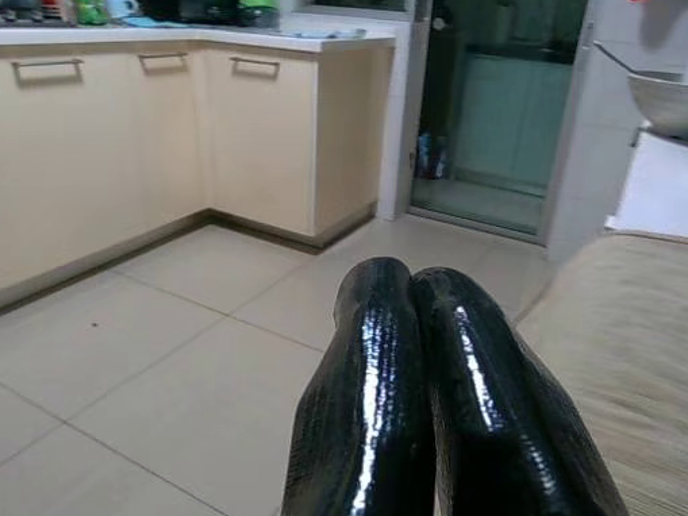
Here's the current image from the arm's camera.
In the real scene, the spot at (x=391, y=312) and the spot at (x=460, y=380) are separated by 0.5 inches, point to point.
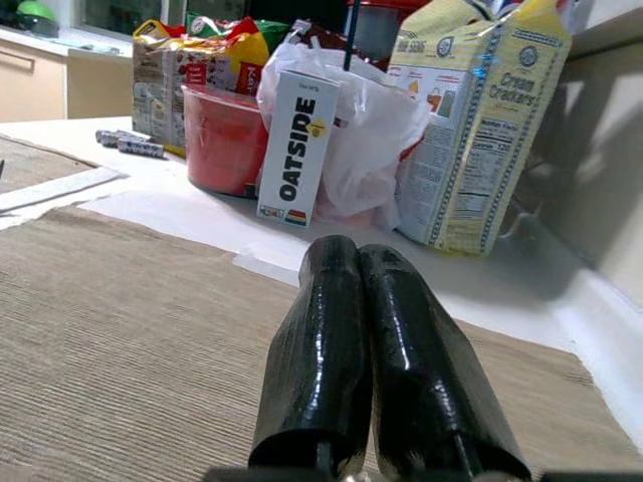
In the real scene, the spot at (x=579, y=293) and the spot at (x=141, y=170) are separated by 14.8 inches, point to point.
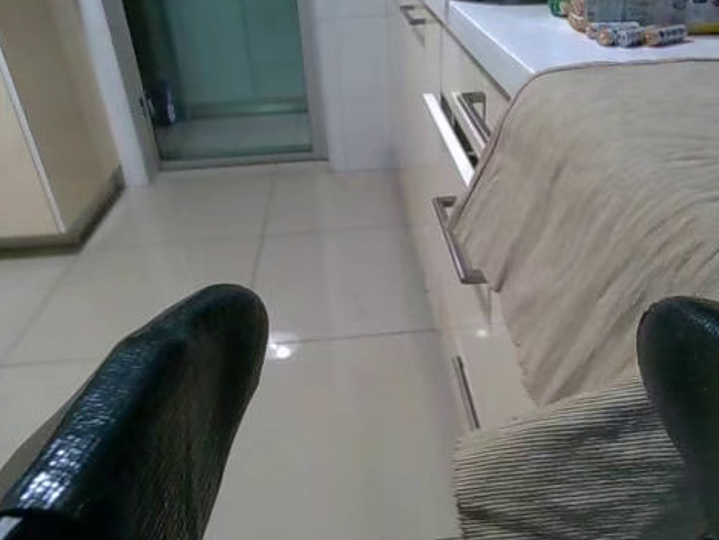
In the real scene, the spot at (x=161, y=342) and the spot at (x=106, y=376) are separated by 0.3 inches, point to point.
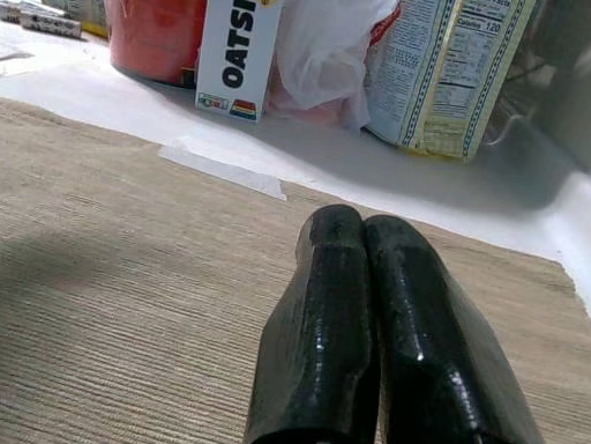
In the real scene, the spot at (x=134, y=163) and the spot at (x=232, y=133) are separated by 3.1 inches, point to point.
